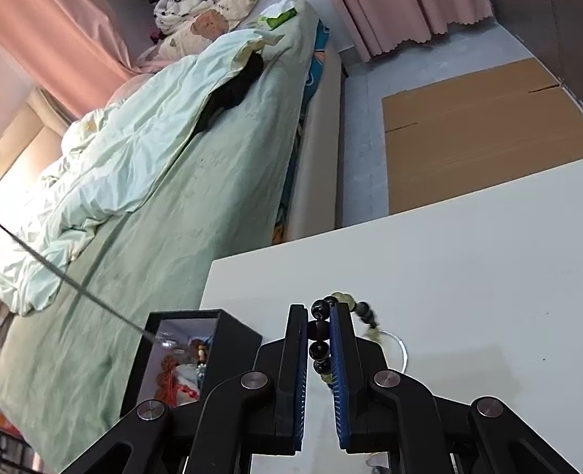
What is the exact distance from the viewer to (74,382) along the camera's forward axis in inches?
16.63

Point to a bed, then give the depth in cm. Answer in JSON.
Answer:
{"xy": [180, 204], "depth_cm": 55.6}

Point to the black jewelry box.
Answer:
(197, 357)

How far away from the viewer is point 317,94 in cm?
94.6

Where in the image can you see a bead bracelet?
(318, 351)

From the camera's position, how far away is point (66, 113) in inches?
76.16

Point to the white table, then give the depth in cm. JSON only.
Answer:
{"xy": [528, 281], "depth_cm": 19.1}

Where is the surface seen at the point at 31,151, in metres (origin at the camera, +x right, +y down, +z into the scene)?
(-1.792, -0.563, 1.724)

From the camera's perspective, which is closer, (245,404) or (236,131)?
(245,404)

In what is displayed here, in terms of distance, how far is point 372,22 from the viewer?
1.236 meters

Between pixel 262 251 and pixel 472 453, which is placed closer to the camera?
pixel 472 453

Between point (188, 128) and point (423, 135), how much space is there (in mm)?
713

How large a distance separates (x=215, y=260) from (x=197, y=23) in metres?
1.616

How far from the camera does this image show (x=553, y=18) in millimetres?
596

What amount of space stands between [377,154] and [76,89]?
1.984 m

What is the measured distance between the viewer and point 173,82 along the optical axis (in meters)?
1.094

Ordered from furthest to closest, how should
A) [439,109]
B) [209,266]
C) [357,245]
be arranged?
[439,109] → [209,266] → [357,245]

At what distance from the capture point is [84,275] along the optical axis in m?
0.628

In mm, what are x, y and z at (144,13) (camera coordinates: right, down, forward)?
(-1061, -1541, 1794)

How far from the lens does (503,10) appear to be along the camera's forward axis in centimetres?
95.9

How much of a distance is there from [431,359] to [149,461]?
20.1 cm
